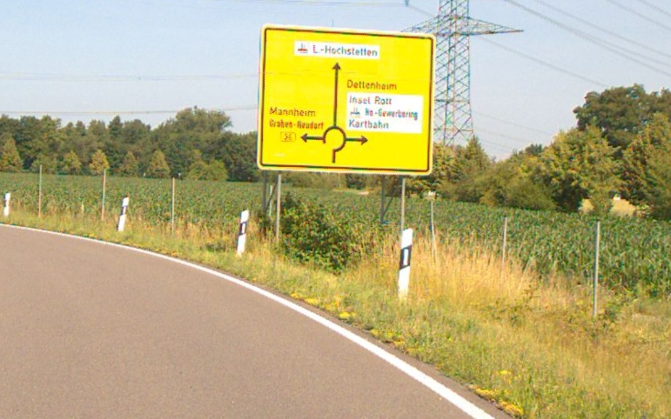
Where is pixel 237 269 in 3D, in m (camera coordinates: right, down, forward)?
(-1.64, 0.95, 23.41)

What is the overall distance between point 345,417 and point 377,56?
18.3 metres

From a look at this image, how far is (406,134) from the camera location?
27.5m

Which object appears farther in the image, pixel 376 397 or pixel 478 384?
pixel 478 384

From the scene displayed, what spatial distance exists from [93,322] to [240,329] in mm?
1761

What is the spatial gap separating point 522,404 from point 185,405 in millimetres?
2334

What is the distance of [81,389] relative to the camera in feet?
34.5

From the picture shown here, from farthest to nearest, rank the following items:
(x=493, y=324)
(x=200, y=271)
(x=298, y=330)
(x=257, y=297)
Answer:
(x=200, y=271)
(x=257, y=297)
(x=493, y=324)
(x=298, y=330)

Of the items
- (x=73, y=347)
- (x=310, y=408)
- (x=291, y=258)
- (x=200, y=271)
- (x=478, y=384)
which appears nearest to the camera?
(x=310, y=408)

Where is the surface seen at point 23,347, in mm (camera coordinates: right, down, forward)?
(-2942, 1249, 13138)

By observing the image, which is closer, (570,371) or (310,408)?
(310,408)

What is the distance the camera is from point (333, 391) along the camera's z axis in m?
10.5

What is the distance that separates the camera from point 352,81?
27.1 meters

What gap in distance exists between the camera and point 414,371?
38.2ft

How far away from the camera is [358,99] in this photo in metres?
27.2

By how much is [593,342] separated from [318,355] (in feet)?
10.8

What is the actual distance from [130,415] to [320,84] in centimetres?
1808

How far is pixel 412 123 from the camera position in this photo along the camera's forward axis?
2757cm

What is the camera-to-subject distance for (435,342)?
12.7 metres

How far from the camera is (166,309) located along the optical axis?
17029 mm

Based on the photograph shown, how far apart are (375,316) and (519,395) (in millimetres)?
5189

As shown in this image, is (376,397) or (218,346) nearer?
(376,397)

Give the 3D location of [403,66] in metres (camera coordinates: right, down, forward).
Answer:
(1.32, -2.65, 27.48)
